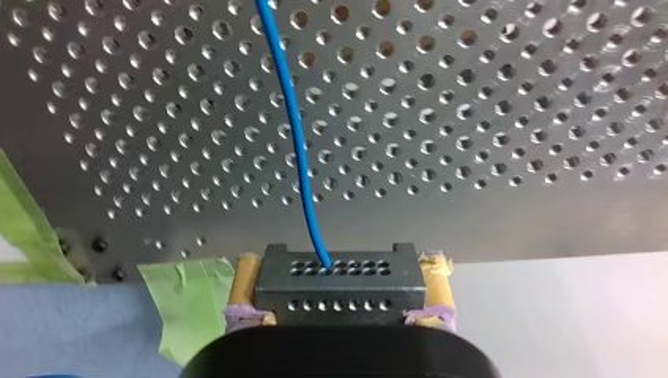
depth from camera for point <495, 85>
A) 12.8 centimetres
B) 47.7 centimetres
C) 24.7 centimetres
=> C
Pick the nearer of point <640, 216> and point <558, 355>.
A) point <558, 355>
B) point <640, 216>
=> B
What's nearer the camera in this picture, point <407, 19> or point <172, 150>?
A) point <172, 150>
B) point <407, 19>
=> B
